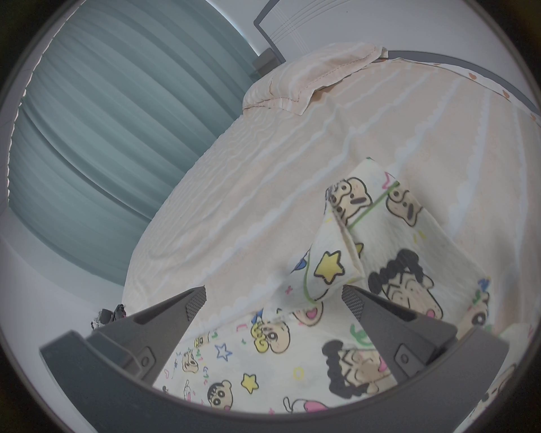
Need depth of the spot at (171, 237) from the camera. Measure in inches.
16.8in.

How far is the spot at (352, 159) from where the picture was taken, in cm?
15.8cm.

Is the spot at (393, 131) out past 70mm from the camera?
Yes.

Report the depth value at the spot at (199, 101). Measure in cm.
87.7cm.

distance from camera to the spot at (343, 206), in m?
0.132m.

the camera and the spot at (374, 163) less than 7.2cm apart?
No.

